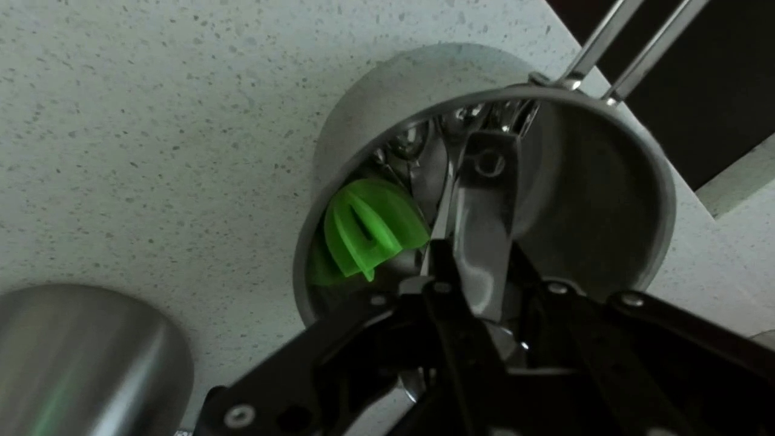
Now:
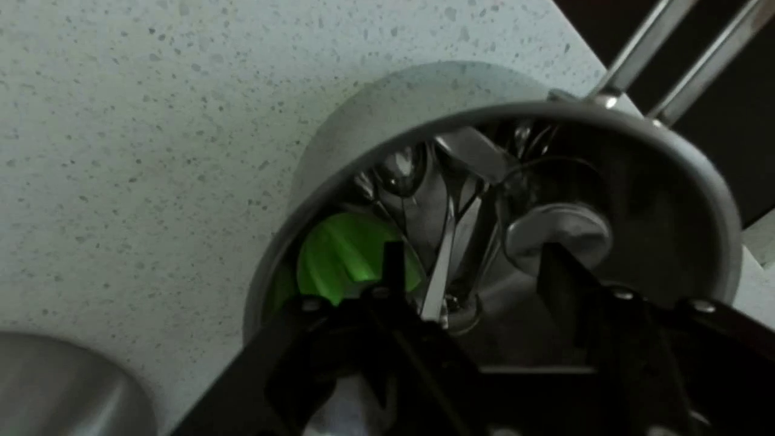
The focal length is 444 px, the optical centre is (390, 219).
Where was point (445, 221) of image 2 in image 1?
[445, 180]
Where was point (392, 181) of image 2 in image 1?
[400, 148]
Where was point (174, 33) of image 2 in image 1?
[215, 20]
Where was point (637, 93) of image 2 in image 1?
[608, 68]
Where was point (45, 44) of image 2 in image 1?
[104, 30]
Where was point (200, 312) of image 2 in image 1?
[232, 264]
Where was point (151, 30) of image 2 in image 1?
[195, 17]
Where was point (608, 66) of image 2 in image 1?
[582, 45]
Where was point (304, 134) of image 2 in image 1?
[324, 106]
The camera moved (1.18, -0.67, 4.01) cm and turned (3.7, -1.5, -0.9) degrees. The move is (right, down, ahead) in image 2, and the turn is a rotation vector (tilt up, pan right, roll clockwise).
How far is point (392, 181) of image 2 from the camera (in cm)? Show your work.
In image 1: (400, 148)
Lens distortion: small
Corrected for the turn = (400, 148) rotated by (-3.7, 1.5, 0.9) degrees = (412, 177)
Shift in x = 412 − 392 = 20 px
Pixels from centre = 412 − 390 = 22 px
Depth = (focal length × move right − pixels from centre × move ahead) / shift = (444 × 1.18 − 22 × 4.01) / 20 = (523.92 − 88.22) / 20 = 435.7 / 20 = 21.8 cm
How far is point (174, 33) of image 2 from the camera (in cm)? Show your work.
In image 1: (215, 20)
Lens distortion: small
Corrected for the turn = (215, 20) rotated by (-3.7, 1.5, 0.9) degrees = (235, 53)
Shift in x = 235 − 174 = 61 px
Pixels from centre = 235 − 390 = -155 px
Depth = (focal length × move right − pixels from centre × move ahead) / shift = (444 × 1.18 − (-155) × 4.01) / 61 = (523.92 − (-621.55)) / 61 = 1145.47 / 61 = 18.8 cm
